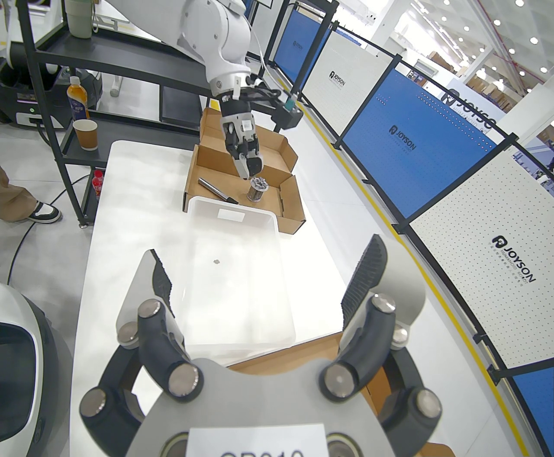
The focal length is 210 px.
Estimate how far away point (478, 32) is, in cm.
267.8
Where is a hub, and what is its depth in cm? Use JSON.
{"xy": [257, 188], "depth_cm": 56.7}
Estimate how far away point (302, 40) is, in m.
2.876
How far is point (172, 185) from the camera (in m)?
0.526
